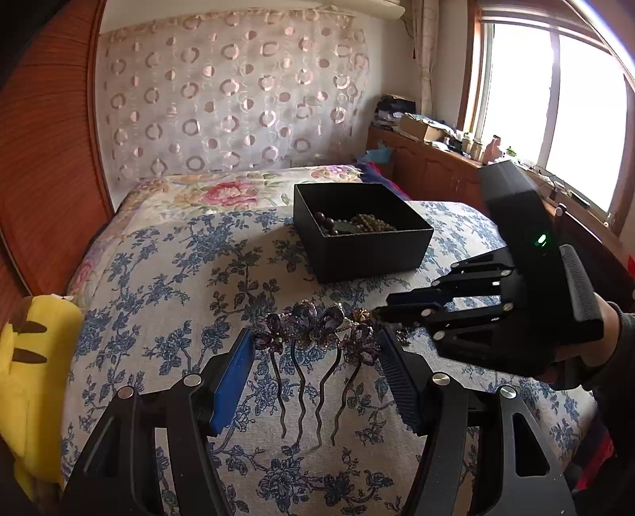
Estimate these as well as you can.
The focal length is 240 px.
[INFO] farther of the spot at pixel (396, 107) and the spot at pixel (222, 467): The spot at pixel (396, 107)
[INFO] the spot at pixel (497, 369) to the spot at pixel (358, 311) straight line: 13.4 cm
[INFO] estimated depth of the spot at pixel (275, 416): 14.6 cm
